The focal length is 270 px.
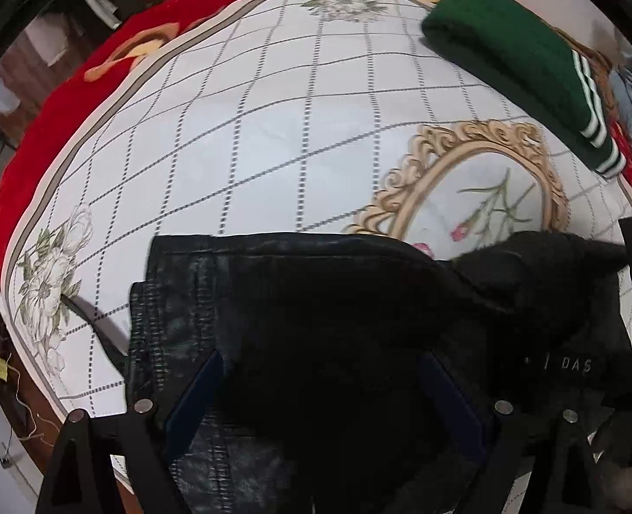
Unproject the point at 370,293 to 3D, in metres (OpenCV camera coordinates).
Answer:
(0.028, 0.019, 0.137)

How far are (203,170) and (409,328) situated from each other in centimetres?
18.8

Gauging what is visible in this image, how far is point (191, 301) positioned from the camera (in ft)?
0.452

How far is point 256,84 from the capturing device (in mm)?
213

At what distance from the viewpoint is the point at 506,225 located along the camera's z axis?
190 mm

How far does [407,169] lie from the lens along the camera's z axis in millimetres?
197

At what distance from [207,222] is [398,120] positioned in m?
0.181

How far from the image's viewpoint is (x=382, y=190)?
19.3 centimetres

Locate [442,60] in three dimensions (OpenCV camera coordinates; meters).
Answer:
(0.151, -0.243, 0.233)

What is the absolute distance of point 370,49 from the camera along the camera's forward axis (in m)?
0.228

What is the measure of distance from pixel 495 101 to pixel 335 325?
305 mm

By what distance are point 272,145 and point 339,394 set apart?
183 millimetres

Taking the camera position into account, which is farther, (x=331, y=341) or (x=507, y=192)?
(x=507, y=192)

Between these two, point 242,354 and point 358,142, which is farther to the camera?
point 358,142

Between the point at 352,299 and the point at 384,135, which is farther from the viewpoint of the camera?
the point at 384,135

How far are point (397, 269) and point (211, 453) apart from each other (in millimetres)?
149

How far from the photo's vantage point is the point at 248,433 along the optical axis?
0.117 meters

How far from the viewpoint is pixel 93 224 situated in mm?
186

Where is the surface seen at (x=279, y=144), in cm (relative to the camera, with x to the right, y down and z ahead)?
(-2.9, -9.1, 20.0)

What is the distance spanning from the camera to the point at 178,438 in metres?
0.063

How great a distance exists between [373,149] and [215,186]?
0.419 ft
